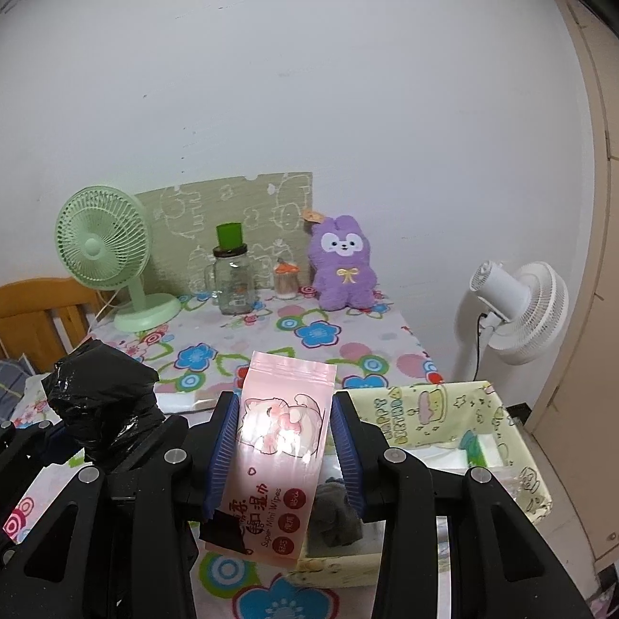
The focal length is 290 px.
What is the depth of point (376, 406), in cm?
25.0
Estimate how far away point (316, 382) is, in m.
0.125
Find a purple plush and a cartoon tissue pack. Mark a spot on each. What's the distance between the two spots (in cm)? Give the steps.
Purple plush: at (338, 250), depth ~ 59.6 cm
Cartoon tissue pack: at (287, 394), depth ~ 12.2 cm
Gap across the image ~ 21.9 cm
Depth gap = 59.6 - 12.2 = 47.4 cm
Distance = sqrt(gap across the image**2 + depth gap**2) = sqrt(21.9**2 + 47.4**2) = 52.2 cm
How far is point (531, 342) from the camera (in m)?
0.498
